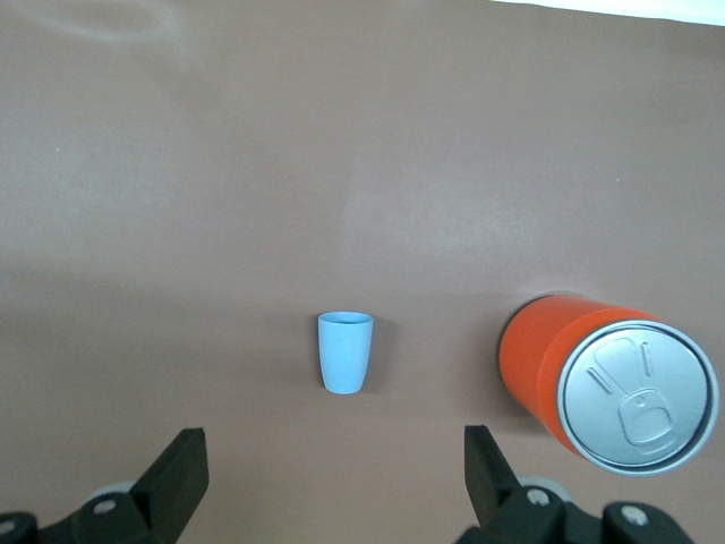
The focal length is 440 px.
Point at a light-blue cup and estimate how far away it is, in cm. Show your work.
Position in the image: (346, 331)
Opposite edges: (346, 312), (346, 393)
Size in the image = 393 - 312 = 81 px
Real size ~ 11.9 cm
Distance = focal length * real size / size in the image = 440 * 11.9 / 81 = 64.6 cm
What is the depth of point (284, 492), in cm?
68.3
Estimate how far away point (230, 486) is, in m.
0.69
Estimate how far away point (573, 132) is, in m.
0.64
